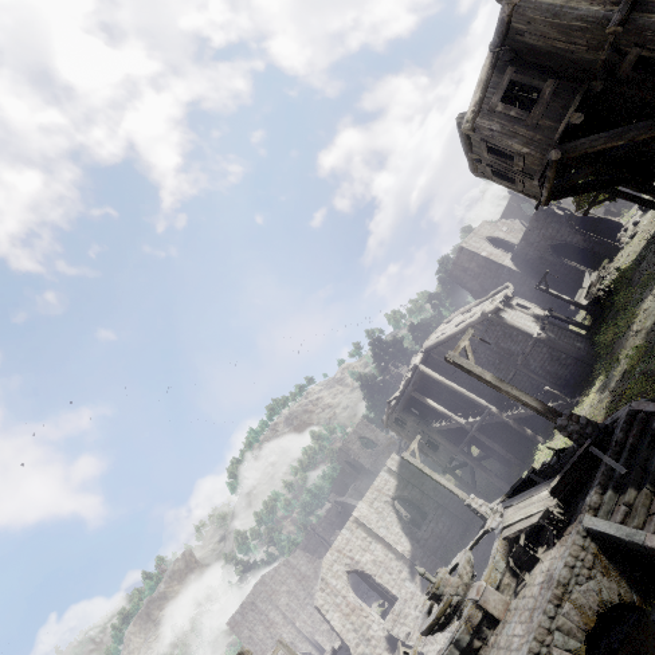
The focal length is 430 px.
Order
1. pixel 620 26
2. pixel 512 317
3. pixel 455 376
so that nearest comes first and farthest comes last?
pixel 620 26 < pixel 512 317 < pixel 455 376

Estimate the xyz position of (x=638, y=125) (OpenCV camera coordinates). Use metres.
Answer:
(8.10, -5.33, 12.04)

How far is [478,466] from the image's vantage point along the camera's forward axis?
104 ft

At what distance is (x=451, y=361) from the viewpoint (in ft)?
46.8

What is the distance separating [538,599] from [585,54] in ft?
44.9

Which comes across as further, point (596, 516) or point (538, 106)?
point (538, 106)

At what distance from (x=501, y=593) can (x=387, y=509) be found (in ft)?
79.8

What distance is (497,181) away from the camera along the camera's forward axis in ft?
58.0

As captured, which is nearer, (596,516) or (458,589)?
(596,516)

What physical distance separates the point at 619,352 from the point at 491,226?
80.6 feet

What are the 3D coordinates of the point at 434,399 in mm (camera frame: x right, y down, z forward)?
(8168, 5564, 34459)

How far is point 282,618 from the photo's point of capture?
4797cm

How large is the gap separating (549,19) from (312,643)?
55.4 meters

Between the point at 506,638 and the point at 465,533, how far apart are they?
2556 centimetres

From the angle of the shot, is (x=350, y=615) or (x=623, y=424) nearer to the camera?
(x=623, y=424)

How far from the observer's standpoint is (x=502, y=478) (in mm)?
33501

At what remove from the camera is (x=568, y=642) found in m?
9.43

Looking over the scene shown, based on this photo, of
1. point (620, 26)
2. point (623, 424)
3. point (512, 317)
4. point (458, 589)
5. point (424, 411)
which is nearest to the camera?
point (620, 26)

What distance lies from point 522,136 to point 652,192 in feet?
27.2

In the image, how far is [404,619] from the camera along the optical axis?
99.1ft

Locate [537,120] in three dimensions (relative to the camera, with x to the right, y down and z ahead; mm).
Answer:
(6005, -6003, 12946)

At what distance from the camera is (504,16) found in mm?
11839

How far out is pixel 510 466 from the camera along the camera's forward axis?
107 ft
